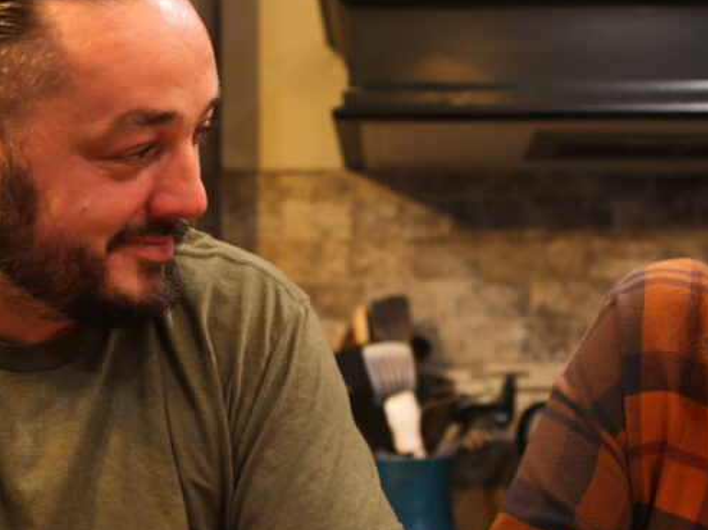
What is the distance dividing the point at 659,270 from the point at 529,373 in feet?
4.21

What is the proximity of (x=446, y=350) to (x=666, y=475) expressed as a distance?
53.9 inches

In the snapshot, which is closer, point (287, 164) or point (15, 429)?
point (15, 429)

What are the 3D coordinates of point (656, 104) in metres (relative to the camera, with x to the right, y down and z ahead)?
(0.46, -0.24, 1.98)

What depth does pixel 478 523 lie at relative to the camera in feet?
6.76

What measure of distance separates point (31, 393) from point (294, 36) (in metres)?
1.66

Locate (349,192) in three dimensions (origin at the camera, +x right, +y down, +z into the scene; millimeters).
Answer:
(-8, -139, 2526)

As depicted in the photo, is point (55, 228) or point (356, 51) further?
point (356, 51)

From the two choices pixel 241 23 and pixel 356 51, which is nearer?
pixel 356 51

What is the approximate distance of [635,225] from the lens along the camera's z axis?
2.48m

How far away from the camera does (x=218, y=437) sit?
3.33 ft

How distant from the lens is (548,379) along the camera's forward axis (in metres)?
2.44

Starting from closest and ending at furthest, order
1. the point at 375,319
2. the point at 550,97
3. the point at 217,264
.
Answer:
the point at 217,264 → the point at 550,97 → the point at 375,319

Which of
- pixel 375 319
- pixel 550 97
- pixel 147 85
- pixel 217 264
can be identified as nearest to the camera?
pixel 147 85

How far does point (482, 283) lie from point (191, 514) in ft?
4.98

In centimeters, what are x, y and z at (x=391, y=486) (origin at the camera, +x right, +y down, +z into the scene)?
(6, 33, 197)

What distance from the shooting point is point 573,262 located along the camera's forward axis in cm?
248

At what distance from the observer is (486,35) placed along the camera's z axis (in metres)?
2.00

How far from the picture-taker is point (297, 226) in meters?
2.53

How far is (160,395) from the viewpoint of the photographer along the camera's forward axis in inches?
40.2

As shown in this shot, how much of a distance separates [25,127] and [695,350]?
1.92 feet

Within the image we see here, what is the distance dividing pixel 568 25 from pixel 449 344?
0.71 m

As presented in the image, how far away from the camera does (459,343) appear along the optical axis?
2472mm
